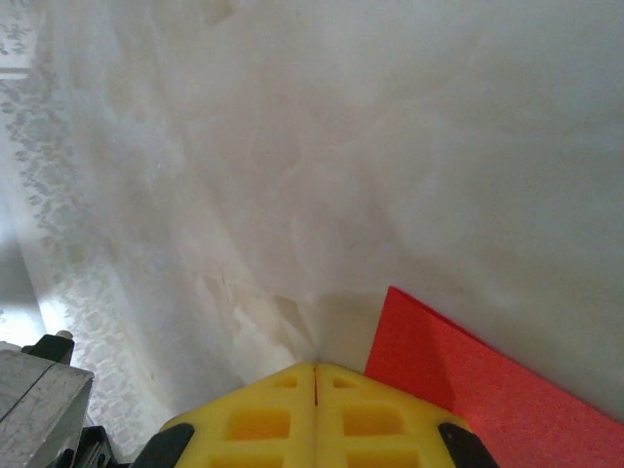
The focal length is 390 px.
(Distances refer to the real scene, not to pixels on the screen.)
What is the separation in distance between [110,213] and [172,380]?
8.4 cm

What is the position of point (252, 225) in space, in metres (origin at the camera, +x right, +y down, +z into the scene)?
(-0.015, -0.003, 0.097)

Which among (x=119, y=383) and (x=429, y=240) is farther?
(x=119, y=383)

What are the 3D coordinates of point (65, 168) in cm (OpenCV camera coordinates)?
(-13.8, -3.9, 21.2)

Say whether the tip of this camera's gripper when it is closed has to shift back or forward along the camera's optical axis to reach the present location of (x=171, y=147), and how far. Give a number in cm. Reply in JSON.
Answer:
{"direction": "forward", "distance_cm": 2.3}

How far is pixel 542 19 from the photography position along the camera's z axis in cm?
4.4

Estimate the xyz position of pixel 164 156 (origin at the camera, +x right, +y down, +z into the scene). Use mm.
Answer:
(-47, -26, 121)

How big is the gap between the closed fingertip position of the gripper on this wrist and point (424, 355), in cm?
3.5

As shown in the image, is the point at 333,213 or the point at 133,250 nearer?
the point at 333,213

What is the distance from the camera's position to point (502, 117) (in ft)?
0.163

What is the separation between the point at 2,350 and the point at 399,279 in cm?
9.5

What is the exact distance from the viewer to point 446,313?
64 millimetres

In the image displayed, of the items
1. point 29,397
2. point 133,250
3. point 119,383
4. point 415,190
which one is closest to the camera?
point 415,190

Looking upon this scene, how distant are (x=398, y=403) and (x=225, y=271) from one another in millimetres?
63

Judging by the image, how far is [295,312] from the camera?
0.094 m

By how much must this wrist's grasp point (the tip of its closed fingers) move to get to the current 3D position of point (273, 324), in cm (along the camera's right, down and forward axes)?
(-1.1, -1.2, 1.0)

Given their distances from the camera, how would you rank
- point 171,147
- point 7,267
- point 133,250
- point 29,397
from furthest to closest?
point 7,267 → point 133,250 → point 171,147 → point 29,397

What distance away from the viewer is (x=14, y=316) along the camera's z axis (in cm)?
52.3

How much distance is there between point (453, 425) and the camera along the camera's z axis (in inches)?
2.48

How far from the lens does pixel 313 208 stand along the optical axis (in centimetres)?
7.9

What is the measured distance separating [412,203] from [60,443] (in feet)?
0.360

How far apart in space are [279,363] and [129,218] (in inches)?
3.79

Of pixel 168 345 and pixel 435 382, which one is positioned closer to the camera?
pixel 435 382

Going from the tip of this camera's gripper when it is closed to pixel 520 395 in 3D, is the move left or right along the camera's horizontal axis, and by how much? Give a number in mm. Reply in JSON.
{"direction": "right", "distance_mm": 31}

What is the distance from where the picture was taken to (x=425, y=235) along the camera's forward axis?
0.205 feet

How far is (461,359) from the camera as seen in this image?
0.063 m

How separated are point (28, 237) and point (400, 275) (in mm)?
448
